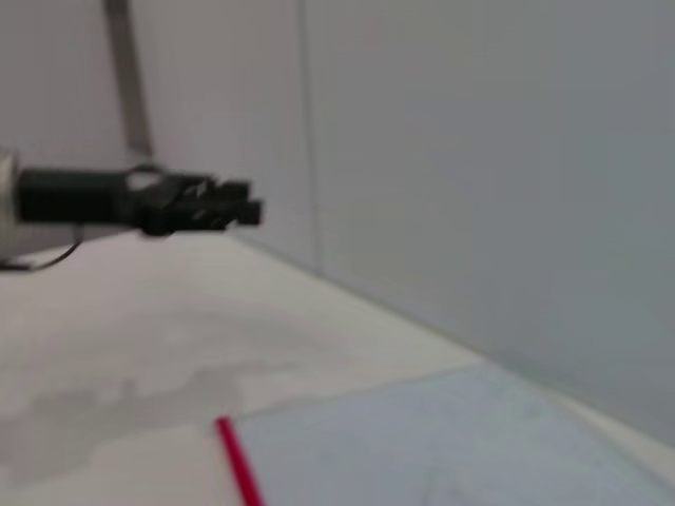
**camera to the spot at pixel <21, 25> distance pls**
0.843 m.

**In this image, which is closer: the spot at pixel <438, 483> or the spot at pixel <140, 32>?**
The spot at pixel <438, 483>.

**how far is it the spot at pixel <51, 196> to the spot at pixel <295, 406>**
0.215 m.

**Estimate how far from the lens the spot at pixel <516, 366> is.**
0.509 m.

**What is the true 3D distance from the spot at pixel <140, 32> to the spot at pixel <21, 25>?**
0.150 m.

